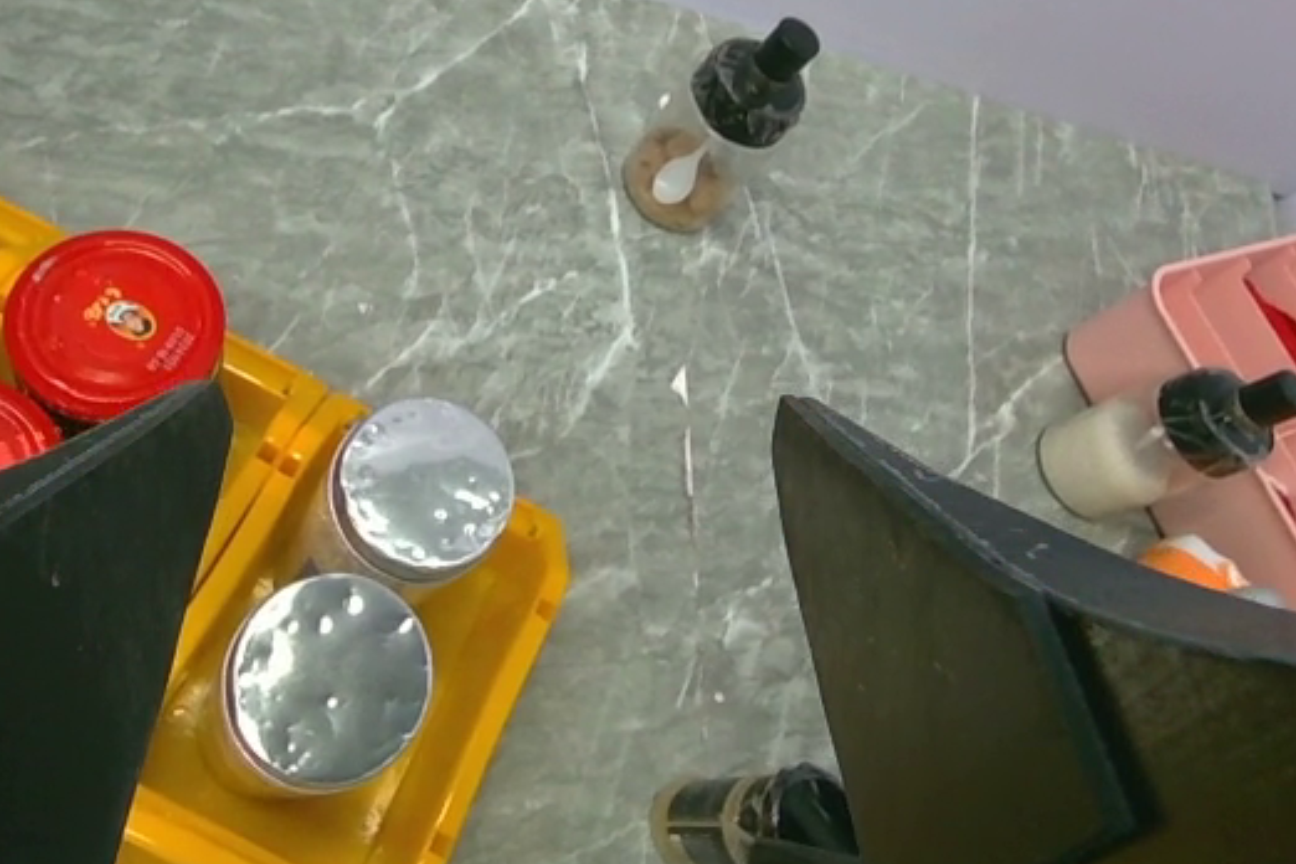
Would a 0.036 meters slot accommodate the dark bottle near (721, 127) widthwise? No
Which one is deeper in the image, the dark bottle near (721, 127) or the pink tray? The pink tray
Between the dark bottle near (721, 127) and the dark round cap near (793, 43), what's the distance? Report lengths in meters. 0.055 meters
